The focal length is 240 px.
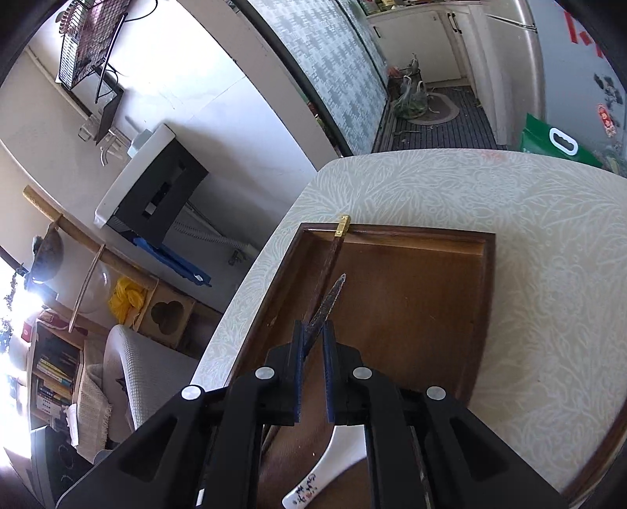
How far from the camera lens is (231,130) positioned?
21.99 inches

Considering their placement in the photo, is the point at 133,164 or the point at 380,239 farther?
the point at 133,164

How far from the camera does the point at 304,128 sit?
564mm

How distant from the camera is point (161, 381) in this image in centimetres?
53.8

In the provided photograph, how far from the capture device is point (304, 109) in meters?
0.556

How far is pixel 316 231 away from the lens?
229 mm

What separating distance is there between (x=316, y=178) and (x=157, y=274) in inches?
39.76

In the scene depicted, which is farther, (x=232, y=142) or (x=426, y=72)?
(x=426, y=72)

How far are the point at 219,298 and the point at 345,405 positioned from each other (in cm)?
130.3

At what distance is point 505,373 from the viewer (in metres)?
0.109

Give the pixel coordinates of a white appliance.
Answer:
(524,65)

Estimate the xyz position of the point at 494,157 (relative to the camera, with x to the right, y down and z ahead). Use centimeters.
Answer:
(20.2, -11.9, 19.1)

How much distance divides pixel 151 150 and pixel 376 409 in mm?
838

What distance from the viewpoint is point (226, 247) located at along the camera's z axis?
4.051 ft

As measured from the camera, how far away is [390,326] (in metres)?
0.164

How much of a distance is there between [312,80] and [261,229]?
66.3cm

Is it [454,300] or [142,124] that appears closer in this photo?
[454,300]

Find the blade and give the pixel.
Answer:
[330,297]

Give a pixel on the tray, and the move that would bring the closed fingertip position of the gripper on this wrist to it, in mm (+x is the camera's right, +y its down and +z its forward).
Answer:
[411,293], offset (72, -14, 39)

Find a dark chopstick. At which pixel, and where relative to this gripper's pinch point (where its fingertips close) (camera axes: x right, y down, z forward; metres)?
(332, 250), offset (0.016, -0.048, 0.070)

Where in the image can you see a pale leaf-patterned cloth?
[548,274]

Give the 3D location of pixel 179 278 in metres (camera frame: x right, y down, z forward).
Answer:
(-0.662, 0.074, 1.067)
